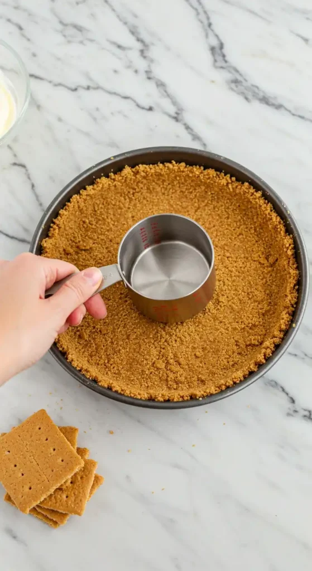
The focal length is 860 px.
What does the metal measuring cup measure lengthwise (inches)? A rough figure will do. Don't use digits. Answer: Six inches.
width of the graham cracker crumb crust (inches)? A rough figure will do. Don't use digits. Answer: Nine inches.
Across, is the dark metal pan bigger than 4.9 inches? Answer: Yes.
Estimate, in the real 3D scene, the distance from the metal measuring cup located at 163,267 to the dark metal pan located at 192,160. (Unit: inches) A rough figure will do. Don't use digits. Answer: Four inches.
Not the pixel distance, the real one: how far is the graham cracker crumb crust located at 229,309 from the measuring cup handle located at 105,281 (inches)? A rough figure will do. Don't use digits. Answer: Five inches.
